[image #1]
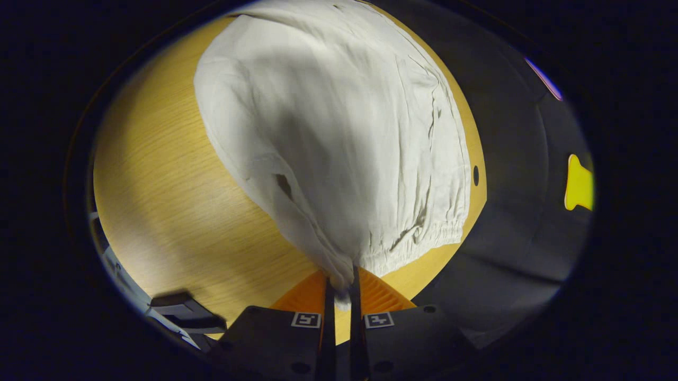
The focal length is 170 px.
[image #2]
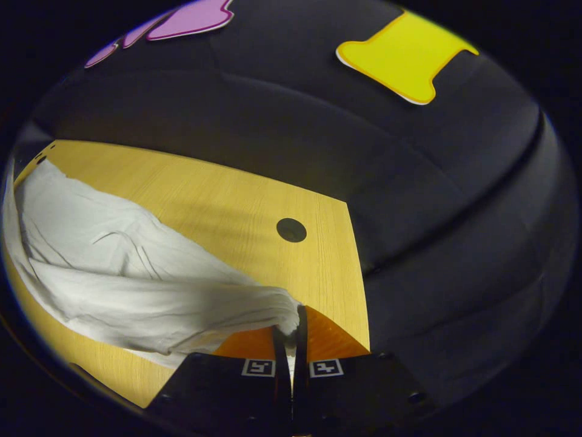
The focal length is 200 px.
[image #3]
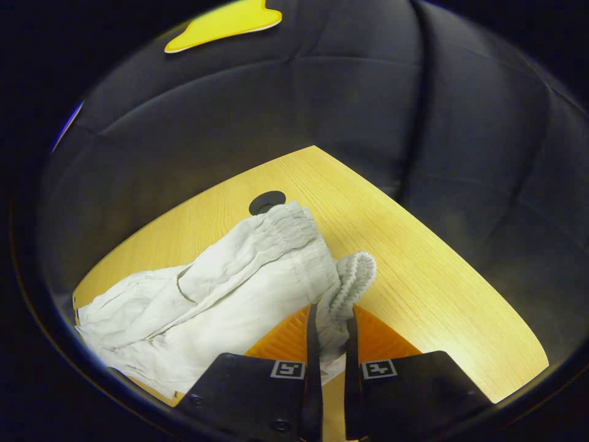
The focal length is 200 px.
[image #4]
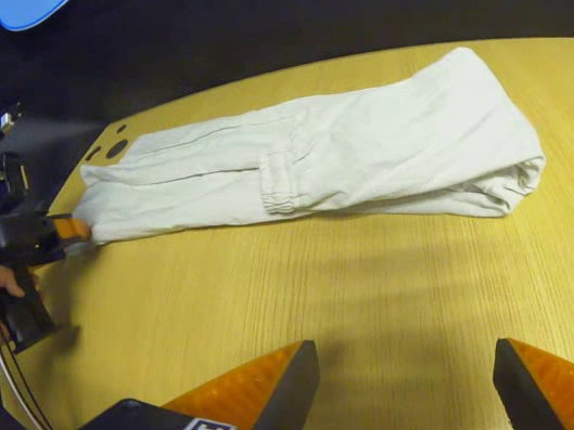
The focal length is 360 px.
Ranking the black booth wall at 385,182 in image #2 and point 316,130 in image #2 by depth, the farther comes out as the black booth wall at 385,182 in image #2.
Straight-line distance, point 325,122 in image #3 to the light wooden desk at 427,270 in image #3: three hundred thirty-eight millimetres.
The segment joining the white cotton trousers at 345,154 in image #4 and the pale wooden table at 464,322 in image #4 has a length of one hundred ninety-eight millimetres.
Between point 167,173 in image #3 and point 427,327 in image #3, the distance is four hundred fifteen millimetres.
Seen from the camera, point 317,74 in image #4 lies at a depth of five hundred forty-five millimetres.
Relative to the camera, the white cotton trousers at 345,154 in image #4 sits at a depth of three hundred seventeen millimetres.
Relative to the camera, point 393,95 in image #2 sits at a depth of one hundred eighty-five millimetres.
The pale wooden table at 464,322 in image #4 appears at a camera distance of two hundred seventeen millimetres.
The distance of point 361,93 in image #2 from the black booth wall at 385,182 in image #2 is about two hundred twelve millimetres.
